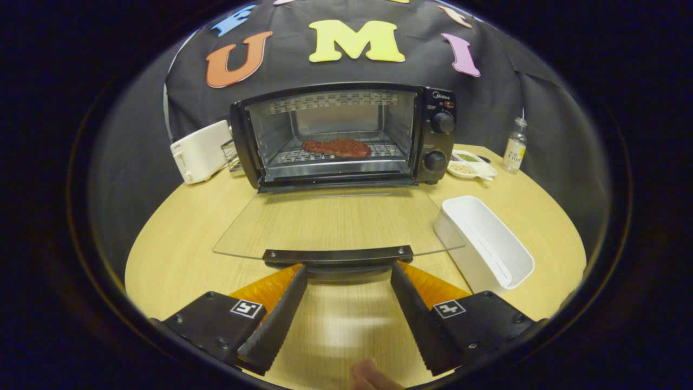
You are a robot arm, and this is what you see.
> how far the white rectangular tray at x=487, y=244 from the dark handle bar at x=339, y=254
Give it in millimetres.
202
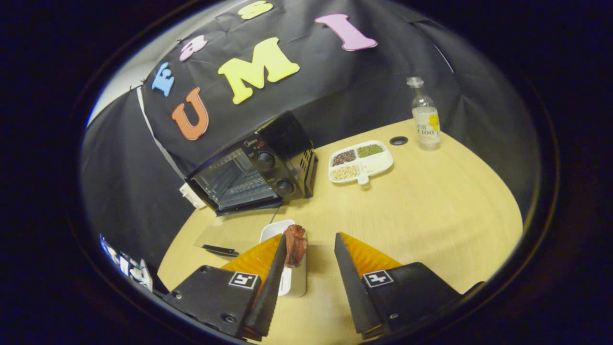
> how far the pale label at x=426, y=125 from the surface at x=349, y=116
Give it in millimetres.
371
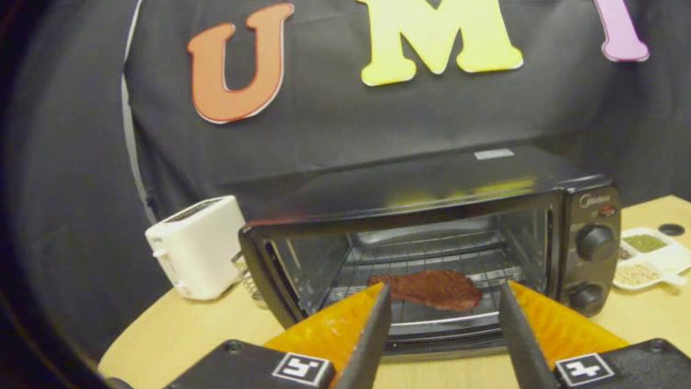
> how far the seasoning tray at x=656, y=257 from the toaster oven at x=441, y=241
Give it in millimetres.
336
